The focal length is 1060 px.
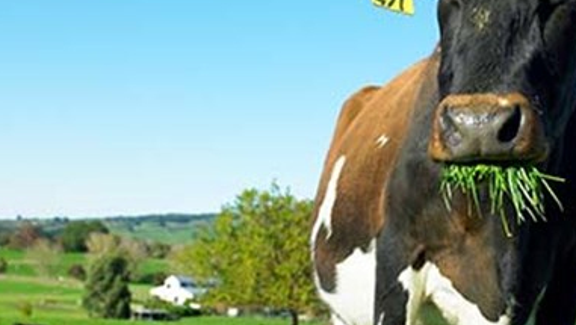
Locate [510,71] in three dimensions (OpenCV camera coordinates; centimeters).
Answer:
(108, -45, 509)

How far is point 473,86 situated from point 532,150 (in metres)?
0.51

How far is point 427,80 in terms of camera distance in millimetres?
6473

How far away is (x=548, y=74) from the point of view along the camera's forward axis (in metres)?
5.27

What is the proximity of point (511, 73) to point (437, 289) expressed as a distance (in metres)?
1.52

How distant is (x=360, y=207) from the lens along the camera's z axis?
7033mm

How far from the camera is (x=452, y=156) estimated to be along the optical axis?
4734 mm

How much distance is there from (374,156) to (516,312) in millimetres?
1736

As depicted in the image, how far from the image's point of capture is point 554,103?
5.32m

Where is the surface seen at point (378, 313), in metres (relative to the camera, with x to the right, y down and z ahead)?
(0.53, 0.89, 6.22)

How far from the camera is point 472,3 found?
5472mm

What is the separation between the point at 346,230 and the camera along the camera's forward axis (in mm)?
7195

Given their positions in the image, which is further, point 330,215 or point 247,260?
point 247,260

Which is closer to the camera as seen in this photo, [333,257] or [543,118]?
[543,118]

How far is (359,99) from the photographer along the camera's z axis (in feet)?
32.2

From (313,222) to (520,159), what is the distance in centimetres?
388

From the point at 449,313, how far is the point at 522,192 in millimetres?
1188

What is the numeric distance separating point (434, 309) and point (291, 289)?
73.6 m

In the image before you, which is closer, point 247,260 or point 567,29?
point 567,29

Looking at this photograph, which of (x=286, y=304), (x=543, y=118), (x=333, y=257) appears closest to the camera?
(x=543, y=118)

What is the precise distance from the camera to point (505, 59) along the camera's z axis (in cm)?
515

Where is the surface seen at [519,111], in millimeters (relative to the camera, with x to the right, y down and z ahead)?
(1045, -238, 4724)

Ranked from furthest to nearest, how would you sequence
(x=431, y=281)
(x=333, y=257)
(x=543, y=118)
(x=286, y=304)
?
(x=286, y=304), (x=333, y=257), (x=431, y=281), (x=543, y=118)
